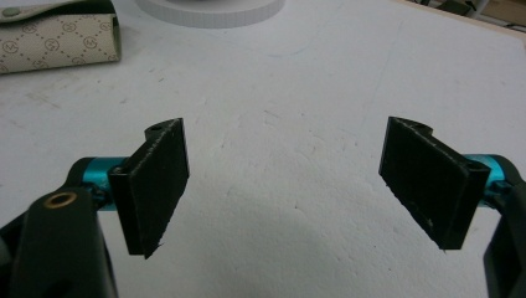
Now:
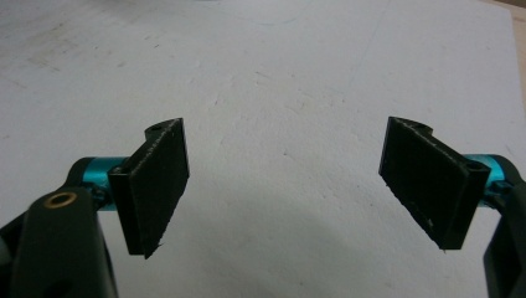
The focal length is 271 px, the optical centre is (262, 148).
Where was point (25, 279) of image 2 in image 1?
on the gripper
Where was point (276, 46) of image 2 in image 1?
[284, 80]
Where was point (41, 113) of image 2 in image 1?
[38, 158]
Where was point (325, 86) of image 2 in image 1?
[337, 126]
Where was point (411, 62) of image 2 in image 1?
[424, 99]
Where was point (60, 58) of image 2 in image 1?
[60, 94]
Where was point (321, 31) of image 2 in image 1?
[331, 64]
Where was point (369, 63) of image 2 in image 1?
[381, 100]
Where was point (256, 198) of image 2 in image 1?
[265, 260]
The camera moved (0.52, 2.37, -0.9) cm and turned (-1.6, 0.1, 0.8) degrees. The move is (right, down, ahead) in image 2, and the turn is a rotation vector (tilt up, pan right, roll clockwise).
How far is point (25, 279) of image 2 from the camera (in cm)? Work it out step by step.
Same point in image 1: it moves with the camera, so can't triangulate
Estimated depth ≈ 4.5 cm
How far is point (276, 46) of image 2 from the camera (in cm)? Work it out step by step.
Same point in image 1: (284, 80)
Lens distortion: small
Corrected for the turn = (284, 80) rotated by (1.6, -0.1, -0.8) degrees = (283, 72)
Parallax in y = 72 - 46 = 26 px
Pixels from centre = 72 - 148 = -76 px
Depth = (focal length × move down - pixels from centre × move ahead) / parallax = (271 × 2.37 - (-76) × (-0.9)) / 26 = (642.27 - 68.4) / 26 = 573.87 / 26 = 22.1 cm
